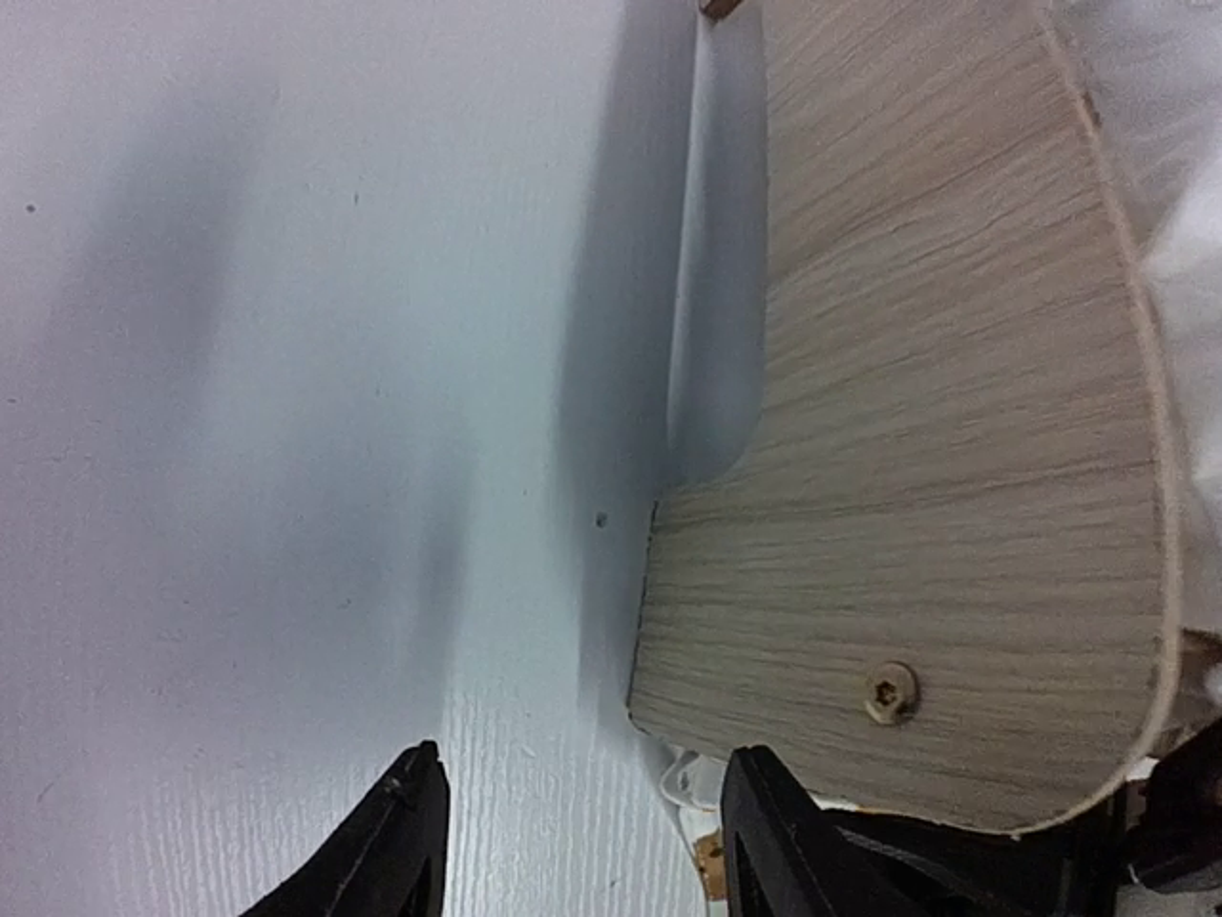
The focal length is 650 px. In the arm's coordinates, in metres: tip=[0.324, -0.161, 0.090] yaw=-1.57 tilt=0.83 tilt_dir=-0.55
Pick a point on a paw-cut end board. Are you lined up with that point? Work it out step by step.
Paw-cut end board: pixel (948, 501)
Going straight down, the gripper lands at: (438, 704)
Offset right in the picture ≈ 0.059 m
Offset up in the picture ≈ 0.045 m
Picture right, in the arm's axes = (cos(yaw), sin(yaw)) = (cos(-1.57), sin(-1.57)) = (0.001, -1.000)
Picture up, in the arm's axes = (-sin(yaw), cos(yaw)) = (1.000, 0.001)
Move = offset right × picture right + offset up × picture up = 0.059 × (0.001, -1.000) + 0.045 × (1.000, 0.001) = (0.045, -0.059) m
Target = tip + move = (0.324, -0.161) + (0.045, -0.059) = (0.369, -0.220) m
Length of the move = √(0.045² + (-0.059)²) = 0.074 m
Lined up (within 0.02 m)? 0.074 ≥ 0.02, so no
